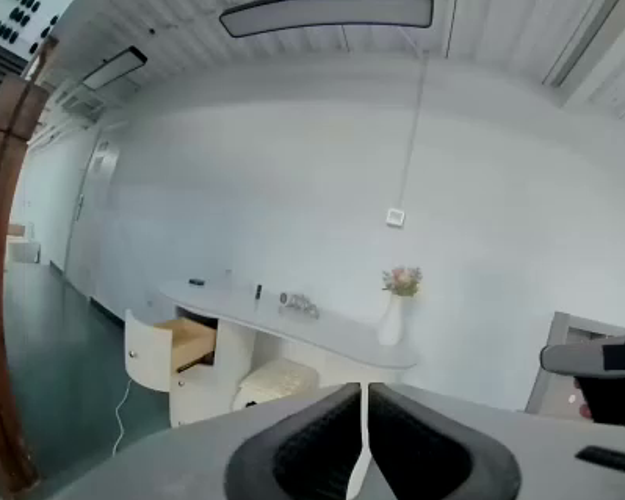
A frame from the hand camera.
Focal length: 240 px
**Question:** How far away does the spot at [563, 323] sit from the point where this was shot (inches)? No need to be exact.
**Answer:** 32 inches from the camera.

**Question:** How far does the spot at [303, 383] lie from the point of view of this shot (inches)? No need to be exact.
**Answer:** Close to 41 inches.

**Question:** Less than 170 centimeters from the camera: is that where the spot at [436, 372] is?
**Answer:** yes

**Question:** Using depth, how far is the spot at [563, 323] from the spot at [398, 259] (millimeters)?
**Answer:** Approximately 1029 millimeters.

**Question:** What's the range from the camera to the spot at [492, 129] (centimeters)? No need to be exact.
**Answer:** Its depth is about 108 centimeters.

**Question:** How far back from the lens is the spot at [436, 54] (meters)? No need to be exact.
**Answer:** It's 1.26 meters away.

